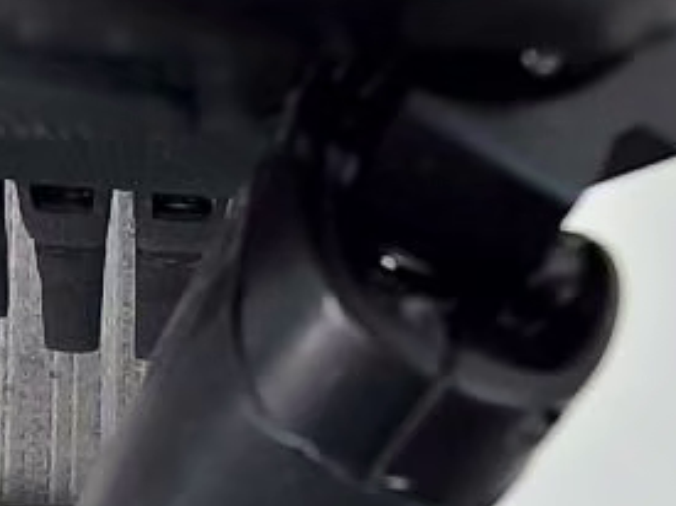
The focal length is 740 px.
Along the camera's viewing axis, the spot at pixel 87,246 is 13.1 cm out.
The range from the camera to the spot at pixel 47,155 is 7.4 cm.
The spot at pixel 129,350 lies at roughly 60.9 cm from the camera.
Between the spot at pixel 298,109 and the spot at pixel 674,205, the greater distance from the camera belongs to the spot at pixel 674,205.
